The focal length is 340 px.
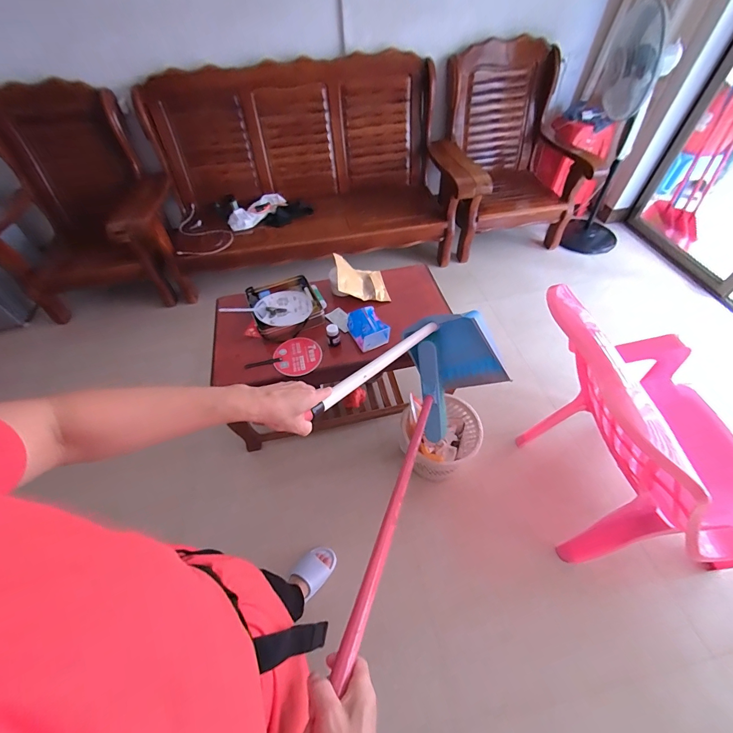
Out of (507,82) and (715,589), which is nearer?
(715,589)

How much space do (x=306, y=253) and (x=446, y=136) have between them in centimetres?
105.5

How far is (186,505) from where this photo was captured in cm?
115.8

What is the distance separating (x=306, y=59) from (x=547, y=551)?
2.35m

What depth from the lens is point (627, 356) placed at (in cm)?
105.9

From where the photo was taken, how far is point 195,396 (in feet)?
1.32

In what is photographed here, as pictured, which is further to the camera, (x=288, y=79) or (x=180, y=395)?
(x=288, y=79)

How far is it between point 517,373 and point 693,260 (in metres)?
1.37

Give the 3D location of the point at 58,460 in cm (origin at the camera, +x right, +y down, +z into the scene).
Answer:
(-30.2, 9.3, 33.6)

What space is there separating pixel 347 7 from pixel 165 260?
147.7 centimetres

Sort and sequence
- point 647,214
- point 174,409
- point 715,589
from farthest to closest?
1. point 647,214
2. point 715,589
3. point 174,409

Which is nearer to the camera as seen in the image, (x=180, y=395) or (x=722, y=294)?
(x=180, y=395)

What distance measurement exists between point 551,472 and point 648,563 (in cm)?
39.6

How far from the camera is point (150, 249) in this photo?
1.74 metres

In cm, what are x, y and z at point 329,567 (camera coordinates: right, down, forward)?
(-12.2, 67.1, 114.0)

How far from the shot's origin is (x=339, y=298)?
1301 mm

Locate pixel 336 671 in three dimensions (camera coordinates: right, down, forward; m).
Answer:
(-0.032, 0.330, 0.371)

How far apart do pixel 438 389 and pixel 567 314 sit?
1.212ft

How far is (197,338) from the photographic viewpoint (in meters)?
2.04

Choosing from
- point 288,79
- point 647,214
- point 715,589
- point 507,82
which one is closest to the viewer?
point 715,589

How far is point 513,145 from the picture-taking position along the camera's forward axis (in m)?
2.11

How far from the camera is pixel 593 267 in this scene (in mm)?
2074

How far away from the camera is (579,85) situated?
1.96 metres
